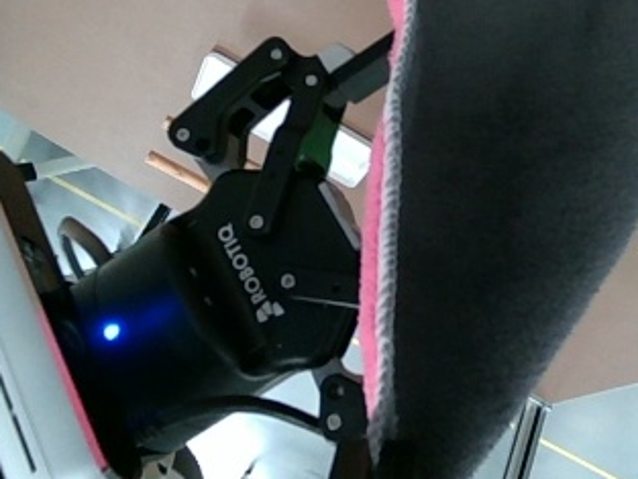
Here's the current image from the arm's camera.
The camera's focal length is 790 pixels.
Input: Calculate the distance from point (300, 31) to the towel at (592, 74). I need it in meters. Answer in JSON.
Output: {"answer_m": 0.684}
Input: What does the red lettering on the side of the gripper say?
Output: The lettering is white rather than red, and it says ROBOTIQ.
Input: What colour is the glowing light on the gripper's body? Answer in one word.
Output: Blue
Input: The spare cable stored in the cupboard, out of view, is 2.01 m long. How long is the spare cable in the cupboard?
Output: 2.01 m
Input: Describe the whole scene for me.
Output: A black robotic gripper reaches in from the left, next to a large piece of fabric that hangs down the right side of the view. Behind them is a light brown surface with a white object and a thin wooden-looking stick on it. Parts of a pale floor with yellow lines show near the edges.
